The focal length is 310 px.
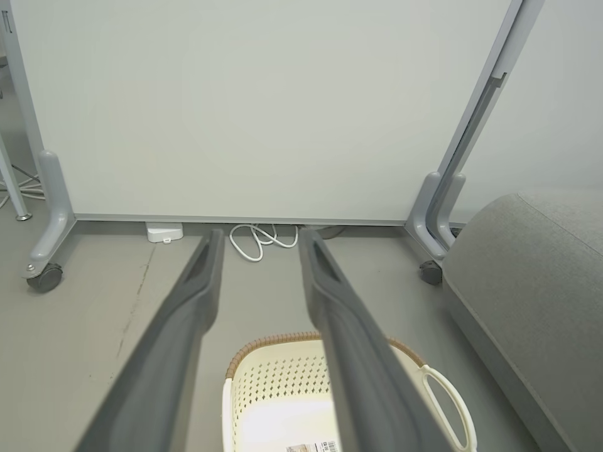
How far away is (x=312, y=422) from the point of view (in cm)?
50.5

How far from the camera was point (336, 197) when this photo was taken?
2.760 ft

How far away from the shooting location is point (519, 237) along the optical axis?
54.5cm

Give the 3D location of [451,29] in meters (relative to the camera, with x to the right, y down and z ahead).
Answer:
(0.312, -0.409, 0.646)

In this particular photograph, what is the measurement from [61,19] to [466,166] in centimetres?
98.5

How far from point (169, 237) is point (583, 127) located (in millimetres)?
1158

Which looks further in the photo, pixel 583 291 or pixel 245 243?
pixel 245 243

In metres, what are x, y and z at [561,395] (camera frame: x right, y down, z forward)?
(0.363, 0.238, 0.453)

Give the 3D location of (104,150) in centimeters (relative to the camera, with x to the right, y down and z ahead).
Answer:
(-43.6, -16.9, 63.1)

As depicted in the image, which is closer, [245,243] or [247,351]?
[247,351]

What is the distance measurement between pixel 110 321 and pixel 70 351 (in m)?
0.085

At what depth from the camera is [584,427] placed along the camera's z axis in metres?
0.419

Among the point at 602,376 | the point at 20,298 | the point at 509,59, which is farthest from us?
the point at 509,59

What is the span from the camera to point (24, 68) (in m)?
0.506

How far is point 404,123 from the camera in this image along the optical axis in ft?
2.472

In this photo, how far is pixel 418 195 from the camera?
0.898 metres

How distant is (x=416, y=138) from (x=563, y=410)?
588mm

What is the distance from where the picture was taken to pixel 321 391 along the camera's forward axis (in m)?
0.537

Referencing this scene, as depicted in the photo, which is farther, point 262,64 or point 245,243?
point 245,243

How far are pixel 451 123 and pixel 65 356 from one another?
3.181 feet

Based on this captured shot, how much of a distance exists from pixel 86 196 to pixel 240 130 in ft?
1.339

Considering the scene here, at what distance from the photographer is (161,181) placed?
0.703 meters

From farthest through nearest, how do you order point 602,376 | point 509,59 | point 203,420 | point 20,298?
point 509,59 > point 20,298 > point 203,420 > point 602,376
